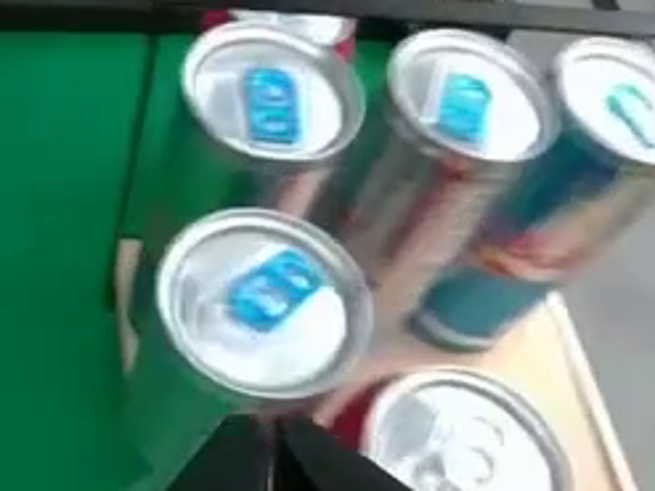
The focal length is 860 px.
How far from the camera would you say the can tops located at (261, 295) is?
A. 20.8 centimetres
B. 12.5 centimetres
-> A. 20.8 centimetres
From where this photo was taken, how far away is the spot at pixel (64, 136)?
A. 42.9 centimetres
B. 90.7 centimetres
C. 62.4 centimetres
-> A. 42.9 centimetres
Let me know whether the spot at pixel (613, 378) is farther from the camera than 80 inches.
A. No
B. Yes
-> A. No
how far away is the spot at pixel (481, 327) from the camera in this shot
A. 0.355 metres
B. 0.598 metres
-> A. 0.355 metres
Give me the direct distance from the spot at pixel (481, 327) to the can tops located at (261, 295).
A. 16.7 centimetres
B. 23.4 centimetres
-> A. 16.7 centimetres
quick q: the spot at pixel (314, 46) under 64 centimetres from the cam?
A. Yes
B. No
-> A. Yes
